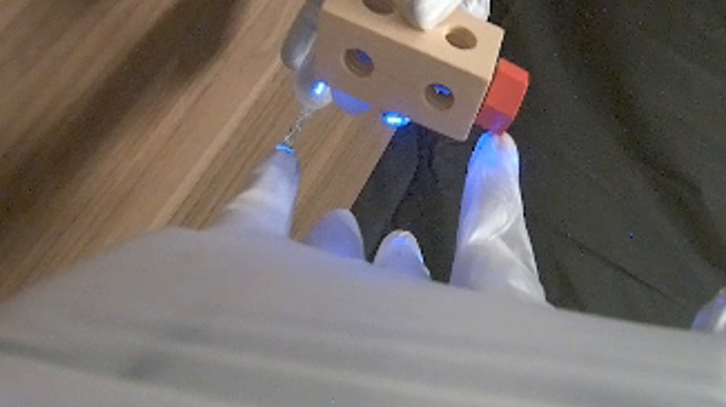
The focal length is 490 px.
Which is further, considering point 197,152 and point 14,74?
point 197,152

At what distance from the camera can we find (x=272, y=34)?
33.7cm

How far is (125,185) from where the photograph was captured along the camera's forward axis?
281mm

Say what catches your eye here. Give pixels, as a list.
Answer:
- red screw [497,98]
- block [397,50]

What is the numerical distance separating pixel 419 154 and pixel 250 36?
1.361 feet

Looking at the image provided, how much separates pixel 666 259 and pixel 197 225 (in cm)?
60.9

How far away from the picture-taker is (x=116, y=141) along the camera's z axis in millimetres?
263

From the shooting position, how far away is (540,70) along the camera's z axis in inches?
29.47

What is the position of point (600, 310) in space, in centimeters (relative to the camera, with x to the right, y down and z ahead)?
(31.9, 13.2, 61.9)

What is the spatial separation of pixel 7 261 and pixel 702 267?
2.440ft

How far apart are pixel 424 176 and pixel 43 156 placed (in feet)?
1.670

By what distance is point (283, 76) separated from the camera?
1.232ft

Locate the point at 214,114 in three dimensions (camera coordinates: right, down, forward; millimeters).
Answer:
(-86, -51, 322)

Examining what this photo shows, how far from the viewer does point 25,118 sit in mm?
218

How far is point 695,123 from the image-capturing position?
2.329ft

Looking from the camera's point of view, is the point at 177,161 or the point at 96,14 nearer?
the point at 96,14

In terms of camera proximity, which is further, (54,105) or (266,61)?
(266,61)

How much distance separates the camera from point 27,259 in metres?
0.250
